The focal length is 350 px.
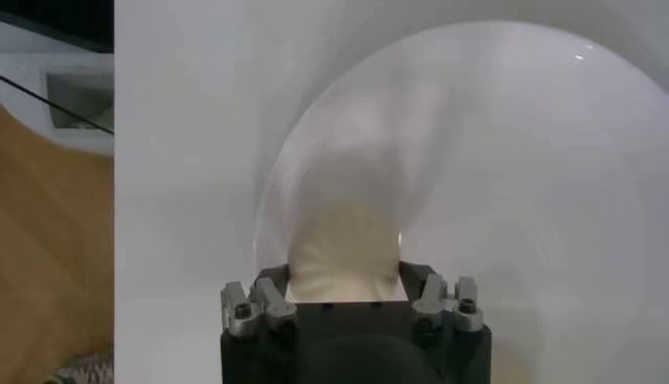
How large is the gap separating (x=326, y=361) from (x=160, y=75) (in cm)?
24.0

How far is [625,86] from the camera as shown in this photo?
0.759 feet

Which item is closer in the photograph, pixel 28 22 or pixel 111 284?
pixel 28 22

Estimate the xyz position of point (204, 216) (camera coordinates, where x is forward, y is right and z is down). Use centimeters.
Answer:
(26.0, -10.0, 1.4)

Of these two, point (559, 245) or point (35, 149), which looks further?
point (35, 149)

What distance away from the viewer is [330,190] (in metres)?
0.25

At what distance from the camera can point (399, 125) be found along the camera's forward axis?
0.25m

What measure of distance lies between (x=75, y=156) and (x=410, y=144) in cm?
113.8

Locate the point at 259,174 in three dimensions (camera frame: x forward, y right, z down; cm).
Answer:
(25.9, -5.8, -1.8)

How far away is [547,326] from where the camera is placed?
0.835ft

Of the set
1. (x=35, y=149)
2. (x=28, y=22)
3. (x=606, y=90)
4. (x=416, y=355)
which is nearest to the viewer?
(x=416, y=355)

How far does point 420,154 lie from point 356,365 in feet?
0.55

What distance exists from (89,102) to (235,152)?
2.784ft

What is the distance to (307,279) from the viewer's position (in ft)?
0.77

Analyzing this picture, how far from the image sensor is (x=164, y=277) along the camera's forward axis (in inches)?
10.30

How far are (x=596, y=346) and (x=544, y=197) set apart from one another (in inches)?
4.64

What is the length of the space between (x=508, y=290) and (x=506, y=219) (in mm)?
53

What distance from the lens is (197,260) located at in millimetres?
261

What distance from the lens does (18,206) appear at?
102.7 cm

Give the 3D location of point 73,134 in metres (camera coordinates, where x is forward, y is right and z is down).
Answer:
(0.806, -0.622, -0.151)

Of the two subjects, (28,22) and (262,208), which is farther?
(28,22)

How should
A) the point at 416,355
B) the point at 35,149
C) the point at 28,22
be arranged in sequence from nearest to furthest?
the point at 416,355 < the point at 28,22 < the point at 35,149

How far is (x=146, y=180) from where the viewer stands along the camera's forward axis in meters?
0.26
